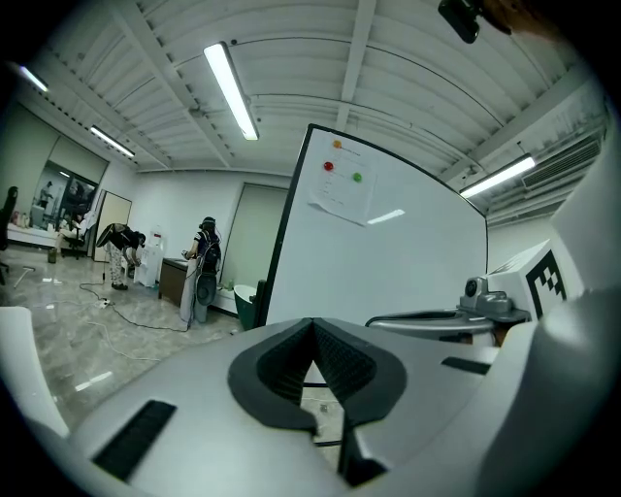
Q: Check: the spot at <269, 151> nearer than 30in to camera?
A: no
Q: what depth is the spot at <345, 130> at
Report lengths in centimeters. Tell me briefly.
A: From the viewpoint of this photo, the spot at <345, 130> is 148.7cm away.
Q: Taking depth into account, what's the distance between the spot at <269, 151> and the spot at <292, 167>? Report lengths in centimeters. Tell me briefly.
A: The actual distance between the spot at <269, 151> and the spot at <292, 167> is close to 53.1cm.
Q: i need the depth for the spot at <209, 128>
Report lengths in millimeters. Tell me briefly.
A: The spot at <209, 128> lies at roughly 1550mm from the camera.
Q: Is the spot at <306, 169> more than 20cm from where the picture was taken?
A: yes
